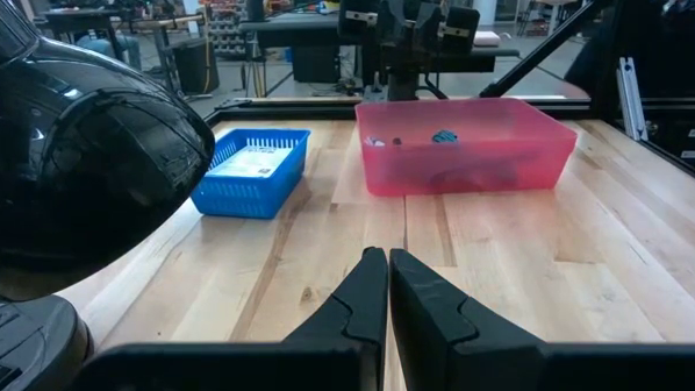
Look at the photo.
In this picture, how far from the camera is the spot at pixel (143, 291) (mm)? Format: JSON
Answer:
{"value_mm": 298}
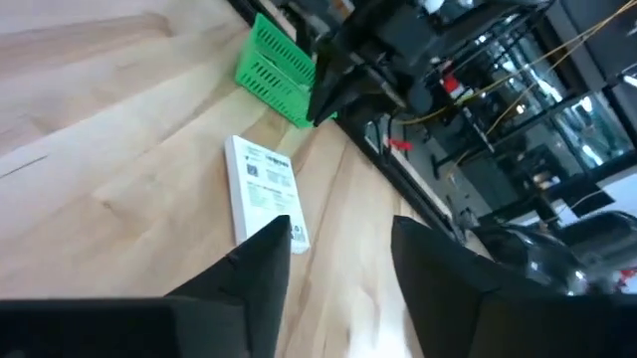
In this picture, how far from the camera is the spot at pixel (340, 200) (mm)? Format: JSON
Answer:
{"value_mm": 462}
